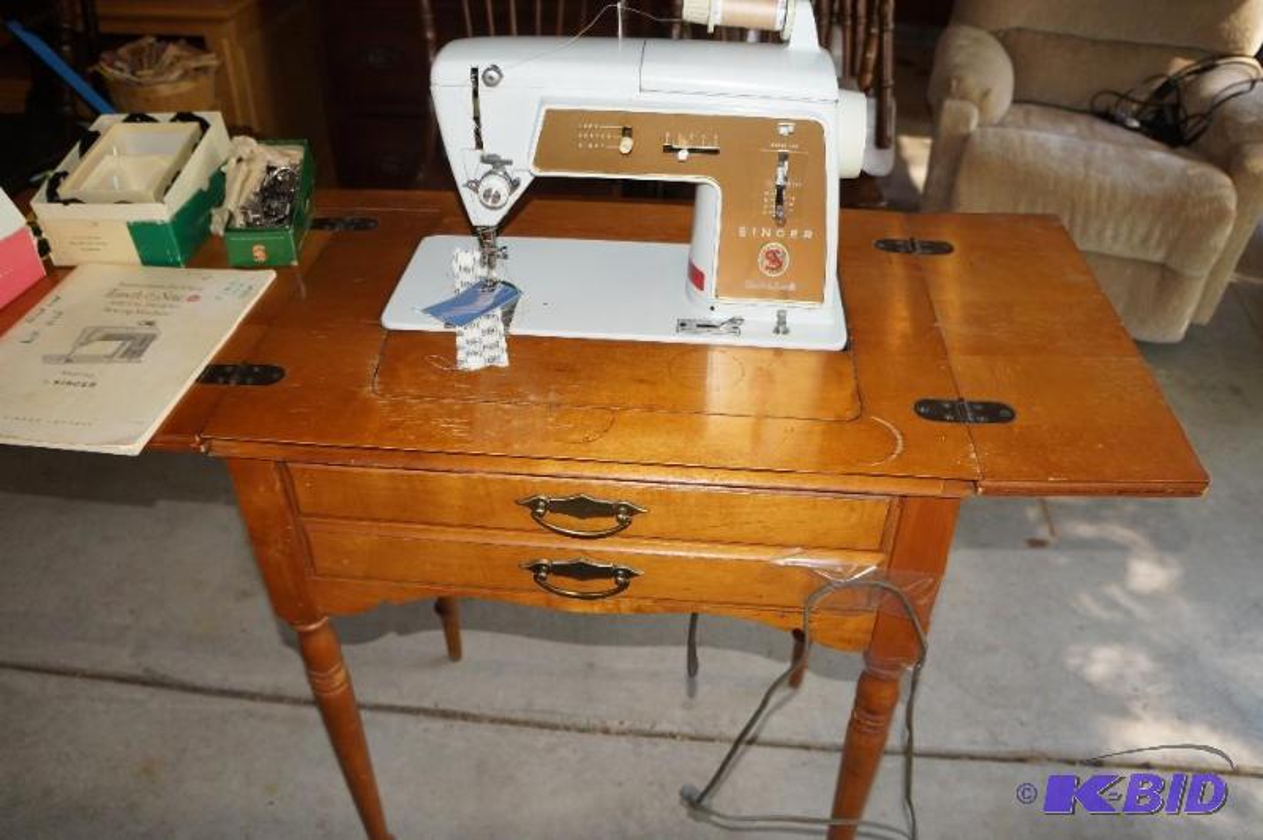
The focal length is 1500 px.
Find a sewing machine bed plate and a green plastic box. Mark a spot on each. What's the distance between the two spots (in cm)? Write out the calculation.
Sewing machine bed plate: at (597, 296), depth: about 122.3 cm
Green plastic box: at (277, 237), depth: about 126.3 cm
Gap across the image: about 27.6 cm
Depth gap = 126.3 - 122.3 = 4.0 cm
Distance = sqrt(gap across the image^2 + depth gap^2) = sqrt(27.6^2 + 4.0^2) = 27.9 cm
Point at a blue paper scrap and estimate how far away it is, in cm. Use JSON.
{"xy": [474, 303], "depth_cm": 119.6}
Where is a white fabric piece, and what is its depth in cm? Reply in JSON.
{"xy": [480, 329], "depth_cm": 117.2}
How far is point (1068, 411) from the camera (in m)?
1.115
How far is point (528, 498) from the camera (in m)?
1.107
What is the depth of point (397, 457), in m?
1.088
